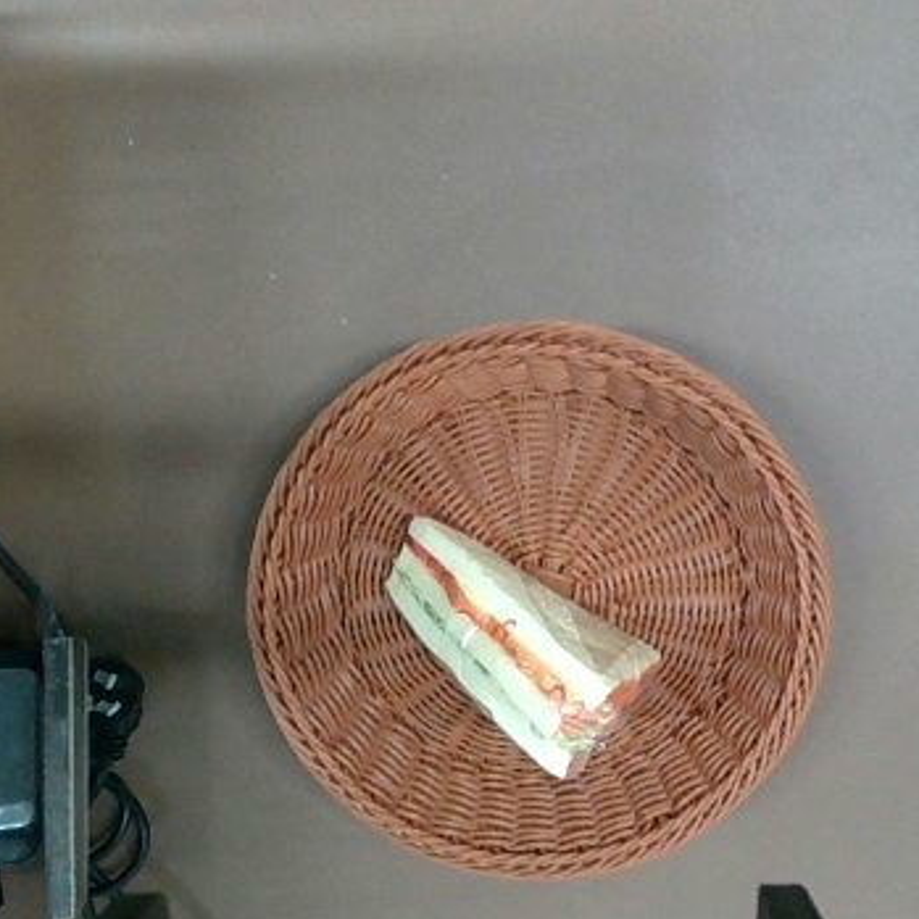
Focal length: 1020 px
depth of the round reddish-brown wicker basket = 560 mm
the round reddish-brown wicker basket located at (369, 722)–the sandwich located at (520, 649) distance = 134 mm
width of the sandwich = 64 mm
